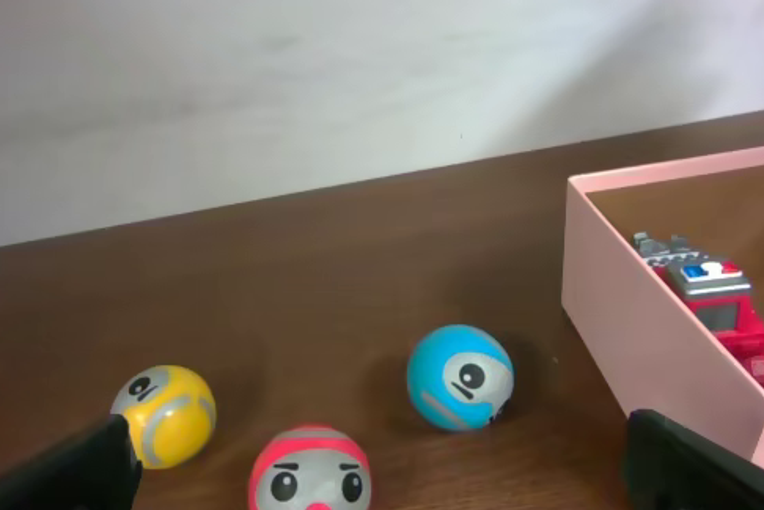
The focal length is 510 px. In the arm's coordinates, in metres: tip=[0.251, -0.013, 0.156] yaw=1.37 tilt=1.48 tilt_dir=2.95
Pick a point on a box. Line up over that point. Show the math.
Box: pixel (650, 337)
Going straight down, the gripper lands: below the image
Gap right in the image ≈ 0.118 m
Gap up in the image ≈ 0.129 m
Image right, in the arm's axes = (cos(yaw), sin(yaw)) = (cos(1.37), sin(1.37)) = (0.199, 0.980)
Image up, in the arm's axes = (-sin(yaw), cos(yaw)) = (-0.980, 0.199)
Move = gap right × image right + gap up × image up = 0.118 × (0.199, 0.980) + 0.129 × (-0.980, 0.199) = (-0.103, 0.141) m
Goal = tip + move = (0.251, -0.013) + (-0.103, 0.141) = (0.148, 0.128) m
Distance to move = √((-0.103)² + 0.141²) = 0.175 m
Lined up to begin with (within 0.02 m)? 0.175 ≥ 0.02, so no
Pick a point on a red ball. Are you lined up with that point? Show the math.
Red ball: pixel (312, 482)
Going straight down, the gripper lands: below the image
Gap right in the image ≈ -0.047 m
Gap up in the image ≈ 0.074 m
Image right, in the arm's axes = (cos(yaw), sin(yaw)) = (cos(1.37), sin(1.37)) = (0.199, 0.980)
Image up, in the arm's axes = (-sin(yaw), cos(yaw)) = (-0.980, 0.199)
Move = gap right × image right + gap up × image up = -0.047 × (0.199, 0.980) + 0.074 × (-0.980, 0.199) = (-0.082, -0.031) m
Goal = tip + move = (0.251, -0.013) + (-0.082, -0.031) = (0.169, -0.044) m
Distance to move = √((-0.082)² + (-0.031)²) = 0.088 m
Lined up (within 0.02 m)? 0.088 ≥ 0.02, so no
